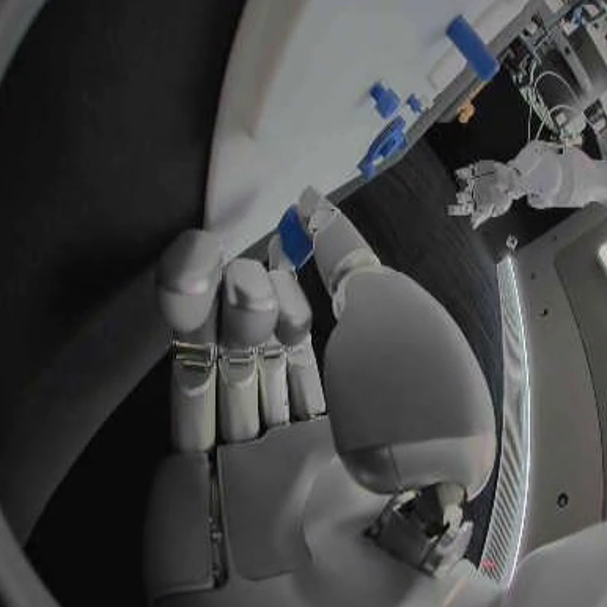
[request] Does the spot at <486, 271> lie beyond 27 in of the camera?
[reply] yes
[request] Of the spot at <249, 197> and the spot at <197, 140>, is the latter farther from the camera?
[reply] no
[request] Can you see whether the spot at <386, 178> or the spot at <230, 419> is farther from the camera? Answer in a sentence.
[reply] Between the spot at <230, 419> and the spot at <386, 178>, the one that lies farther from the camera is the spot at <386, 178>.
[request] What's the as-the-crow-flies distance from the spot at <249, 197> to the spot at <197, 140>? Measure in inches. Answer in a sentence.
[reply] The estimated distance from the spot at <197, 140> to the spot at <249, 197> is 2 in.
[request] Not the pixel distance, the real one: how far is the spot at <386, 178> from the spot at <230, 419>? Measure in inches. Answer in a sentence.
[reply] The actual distance between the spot at <386, 178> and the spot at <230, 419> is close to 48 in.
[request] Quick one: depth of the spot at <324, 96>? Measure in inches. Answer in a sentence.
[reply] The camera sees the spot at <324, 96> at a depth of 3 in.
